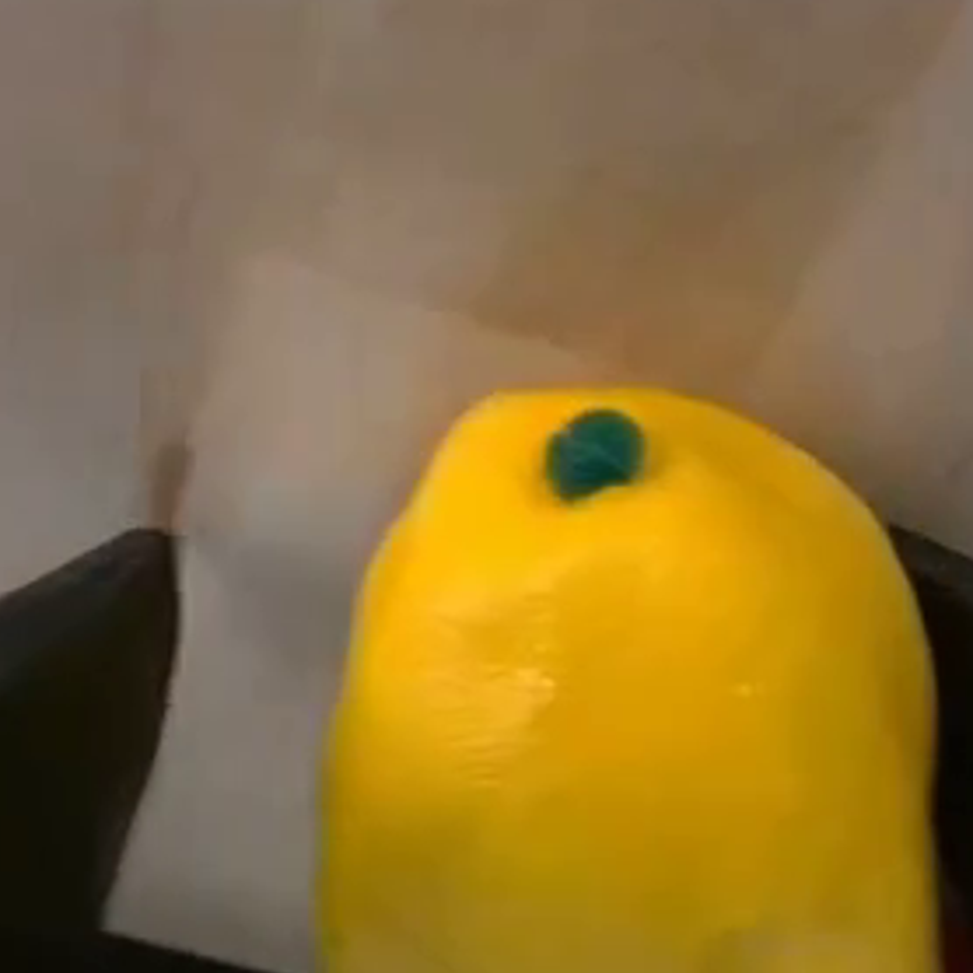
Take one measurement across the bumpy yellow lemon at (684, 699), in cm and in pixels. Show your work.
True size ≈ 4.3 cm
Edge pixels: (344, 699), (932, 699)
Apparent size = 932 - 344 = 588 px
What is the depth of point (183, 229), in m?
0.100
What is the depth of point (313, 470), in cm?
11.3
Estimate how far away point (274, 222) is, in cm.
9.9
